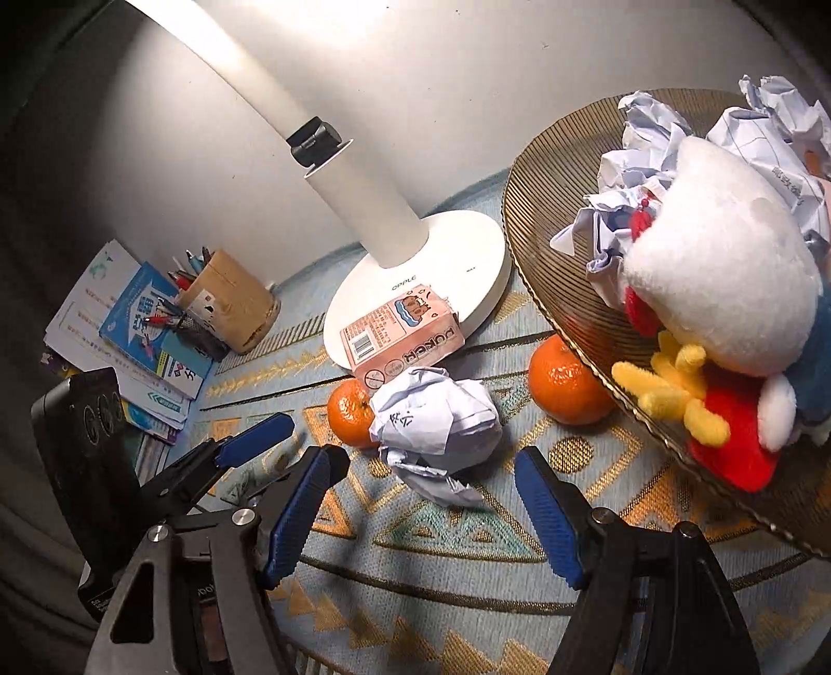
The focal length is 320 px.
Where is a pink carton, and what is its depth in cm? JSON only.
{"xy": [416, 329], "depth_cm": 15.5}
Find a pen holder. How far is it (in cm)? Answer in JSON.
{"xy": [229, 301], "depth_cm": 32.9}
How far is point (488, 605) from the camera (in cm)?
10.6
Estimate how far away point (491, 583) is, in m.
0.111
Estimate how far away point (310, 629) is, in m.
0.135
